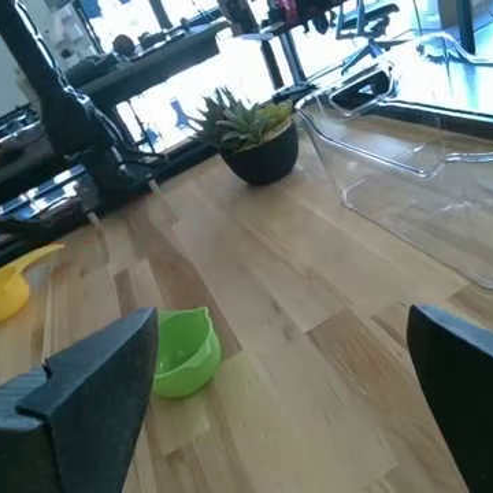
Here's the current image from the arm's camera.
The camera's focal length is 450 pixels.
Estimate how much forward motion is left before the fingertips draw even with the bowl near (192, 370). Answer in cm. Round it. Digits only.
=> 16
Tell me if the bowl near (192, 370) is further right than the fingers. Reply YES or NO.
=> NO
